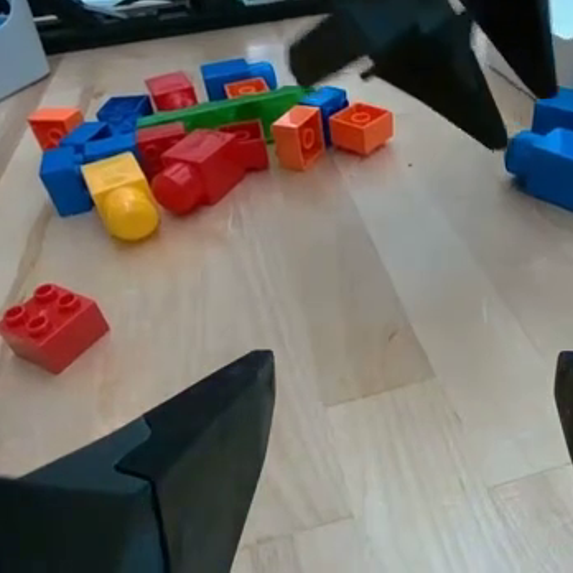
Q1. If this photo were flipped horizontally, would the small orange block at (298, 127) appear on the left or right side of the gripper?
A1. Right.

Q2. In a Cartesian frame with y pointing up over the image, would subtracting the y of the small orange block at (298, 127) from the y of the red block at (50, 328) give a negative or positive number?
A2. Negative.

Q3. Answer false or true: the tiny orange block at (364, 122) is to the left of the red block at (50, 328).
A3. False.

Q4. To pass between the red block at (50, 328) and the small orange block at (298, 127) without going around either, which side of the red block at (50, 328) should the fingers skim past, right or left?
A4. Right.

